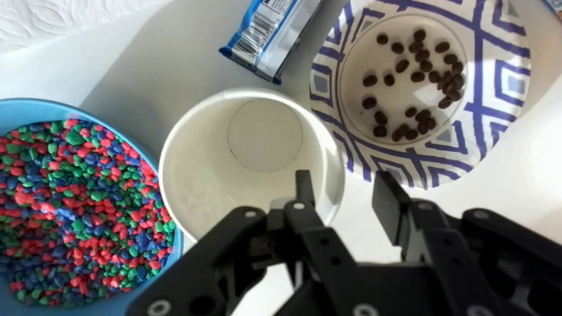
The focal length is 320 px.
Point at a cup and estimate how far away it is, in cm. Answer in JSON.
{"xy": [246, 165], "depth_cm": 26.6}
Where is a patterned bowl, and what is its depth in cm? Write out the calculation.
Position in the image: (483, 87)
Edge pixels: (310, 94), (526, 94)
Apparent size = 526 − 310 = 216 px
True size ≈ 14.7 cm
Distance = focal length × true size / apparent size = 320 × 14.7 / 216 = 21.8 cm
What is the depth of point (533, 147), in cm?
26.6
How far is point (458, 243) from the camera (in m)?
0.097
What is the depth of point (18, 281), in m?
0.245
